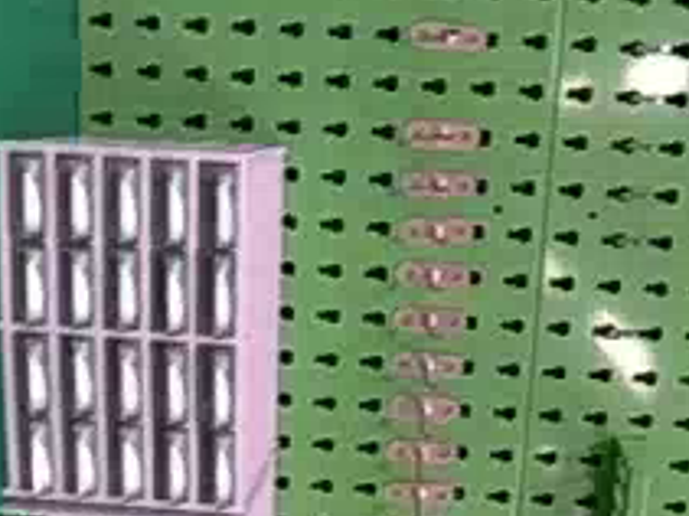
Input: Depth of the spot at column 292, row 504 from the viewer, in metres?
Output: About 0.824 m.
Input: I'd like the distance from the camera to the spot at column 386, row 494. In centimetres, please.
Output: About 80.7 cm.
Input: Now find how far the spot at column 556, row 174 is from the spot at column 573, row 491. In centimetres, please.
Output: About 35.7 cm.
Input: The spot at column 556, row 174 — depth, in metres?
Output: About 0.717 m.
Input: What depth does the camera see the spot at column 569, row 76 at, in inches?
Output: About 27.4 in.
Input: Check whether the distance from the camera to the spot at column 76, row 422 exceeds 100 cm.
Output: Nope.
